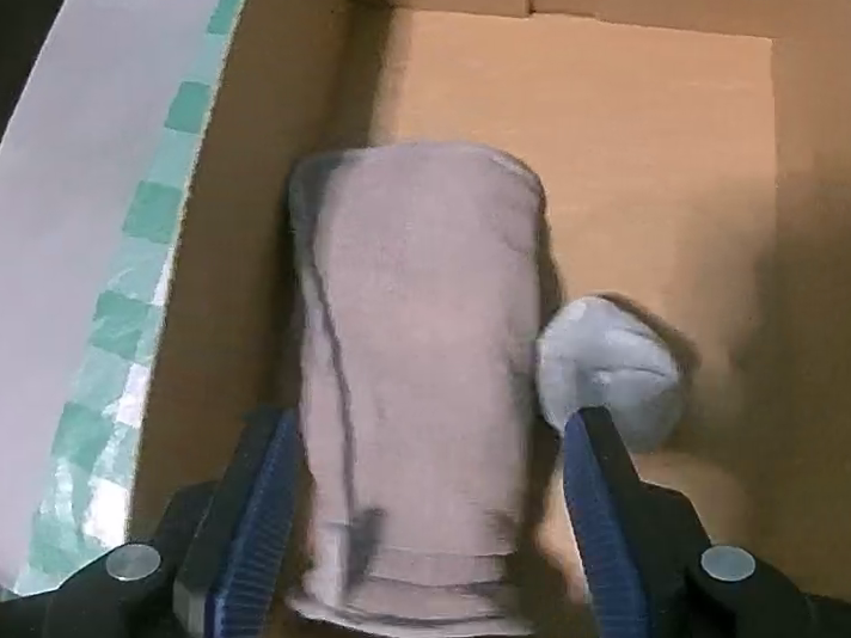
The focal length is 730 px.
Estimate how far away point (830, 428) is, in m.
0.224
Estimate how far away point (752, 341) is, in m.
0.297
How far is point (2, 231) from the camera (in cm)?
36.3
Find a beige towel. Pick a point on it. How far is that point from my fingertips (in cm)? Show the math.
Where the fingertips would meet: pixel (424, 422), depth: about 13.1 cm
Beige towel: pixel (414, 239), depth: about 30.0 cm
Ahead = object depth - fingertip depth = 30.0 - 13.1 = 16.9 cm
Right of the fingertips: about -0.5 cm
Down from the fingertips: about -3.2 cm
Total distance = sqrt(ahead^2 + right^2 + down^2) = sqrt(16.9^2 + (-0.5)^2 + (-3.2)^2) = 17.2 cm
